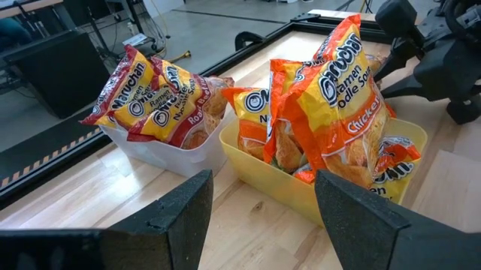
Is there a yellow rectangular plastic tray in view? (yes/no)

Yes.

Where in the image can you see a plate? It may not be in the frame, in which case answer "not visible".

not visible

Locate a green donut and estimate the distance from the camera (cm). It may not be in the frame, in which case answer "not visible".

not visible

